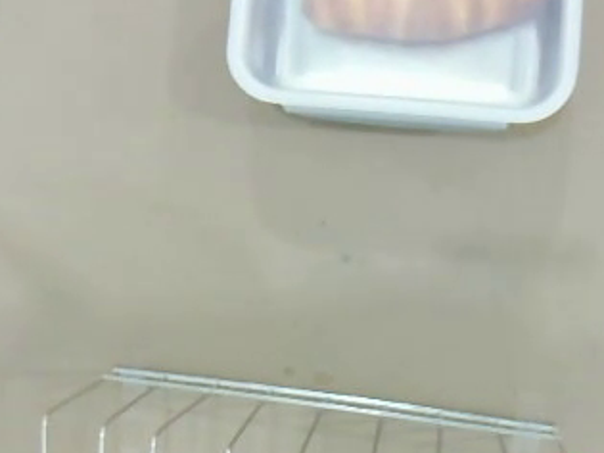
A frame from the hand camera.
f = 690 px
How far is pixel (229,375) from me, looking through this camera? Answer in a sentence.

In this image, the depth of pixel (229,375) is roughly 44.7 cm.

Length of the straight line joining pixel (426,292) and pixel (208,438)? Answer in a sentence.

Taking depth into account, pixel (426,292) and pixel (208,438) are 17.4 cm apart.

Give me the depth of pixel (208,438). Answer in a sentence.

In this image, the depth of pixel (208,438) is roughly 44.8 cm.

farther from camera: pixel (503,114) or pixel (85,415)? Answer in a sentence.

As for pixel (503,114) and pixel (85,415), the farther away is pixel (85,415).

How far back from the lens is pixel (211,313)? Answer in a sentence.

The depth of pixel (211,313) is 44.9 cm.

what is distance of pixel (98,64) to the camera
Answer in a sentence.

The depth of pixel (98,64) is 46.6 cm.

